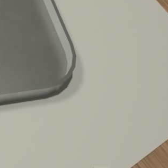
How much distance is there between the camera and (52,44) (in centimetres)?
29.2

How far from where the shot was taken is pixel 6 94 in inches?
9.42

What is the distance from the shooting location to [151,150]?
0.931 ft

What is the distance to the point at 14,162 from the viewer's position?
23.1 centimetres

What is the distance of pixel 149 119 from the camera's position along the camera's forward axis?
29.8cm
